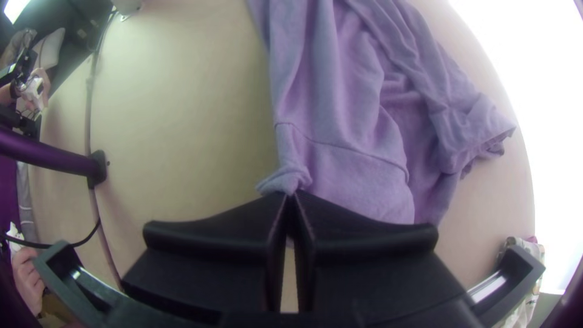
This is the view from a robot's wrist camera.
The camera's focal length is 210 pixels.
the point at (455, 225) camera depth - 8 inches
lens-to-point at (225, 70) distance - 9 inches
measured depth of the point at (156, 114) - 9 inches
distance from camera to the point at (135, 231) - 7 inches
distance from camera to the point at (380, 101) - 8 inches
the point at (376, 81) camera depth - 8 inches
sensor-to-point at (192, 178) distance - 8 inches
